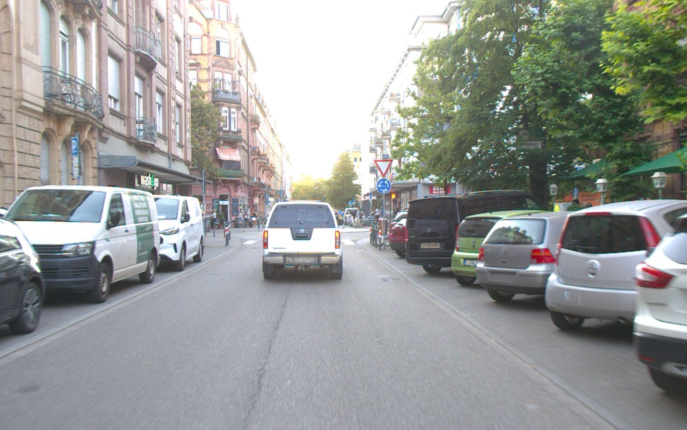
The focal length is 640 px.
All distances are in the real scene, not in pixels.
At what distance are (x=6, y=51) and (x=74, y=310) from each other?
870 cm

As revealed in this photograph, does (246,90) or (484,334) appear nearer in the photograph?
(484,334)

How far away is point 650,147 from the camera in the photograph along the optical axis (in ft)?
65.0

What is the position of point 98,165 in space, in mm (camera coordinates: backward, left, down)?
(-22072, 8462, -1647)

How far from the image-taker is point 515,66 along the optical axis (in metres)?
21.2

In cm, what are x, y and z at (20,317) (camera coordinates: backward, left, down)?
(-778, 394, 119)

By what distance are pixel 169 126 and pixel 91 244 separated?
23.4m

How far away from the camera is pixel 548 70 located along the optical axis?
2007 cm

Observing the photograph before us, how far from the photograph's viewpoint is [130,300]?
1109 cm

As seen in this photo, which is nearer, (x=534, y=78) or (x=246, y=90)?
(x=534, y=78)

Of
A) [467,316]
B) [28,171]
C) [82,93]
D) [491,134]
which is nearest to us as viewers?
[467,316]

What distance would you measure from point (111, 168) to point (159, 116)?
32.7ft

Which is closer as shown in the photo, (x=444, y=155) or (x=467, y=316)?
(x=467, y=316)

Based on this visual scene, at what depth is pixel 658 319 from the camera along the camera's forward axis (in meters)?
4.96

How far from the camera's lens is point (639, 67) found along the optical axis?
14.6 m

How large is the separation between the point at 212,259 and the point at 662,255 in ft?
58.3

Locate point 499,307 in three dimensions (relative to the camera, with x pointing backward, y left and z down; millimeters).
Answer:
(-10251, -2515, 1421)

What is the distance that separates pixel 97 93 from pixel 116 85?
291 centimetres

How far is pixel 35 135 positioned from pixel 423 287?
1105cm

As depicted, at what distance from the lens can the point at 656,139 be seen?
19794 mm

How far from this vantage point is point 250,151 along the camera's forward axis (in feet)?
240

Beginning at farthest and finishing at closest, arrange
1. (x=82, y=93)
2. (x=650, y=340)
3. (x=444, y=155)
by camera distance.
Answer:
1. (x=444, y=155)
2. (x=82, y=93)
3. (x=650, y=340)

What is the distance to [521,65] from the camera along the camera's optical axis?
20.1 meters
